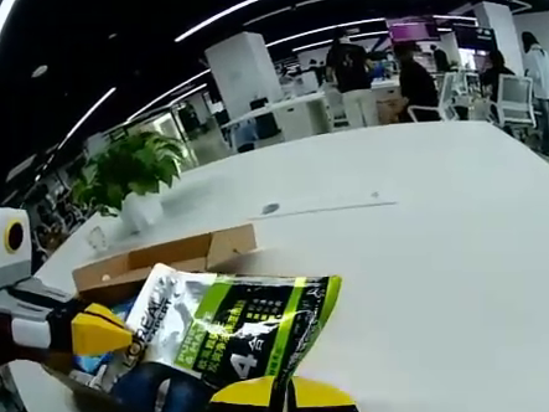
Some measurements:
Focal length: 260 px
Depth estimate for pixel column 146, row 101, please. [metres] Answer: 5.40 meters
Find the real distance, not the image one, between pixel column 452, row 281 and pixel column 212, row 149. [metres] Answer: 5.33 meters
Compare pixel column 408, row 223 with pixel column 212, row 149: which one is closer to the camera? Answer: Pixel column 408, row 223
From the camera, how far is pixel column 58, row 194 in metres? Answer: 4.46 meters
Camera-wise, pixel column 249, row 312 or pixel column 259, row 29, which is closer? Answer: Pixel column 249, row 312
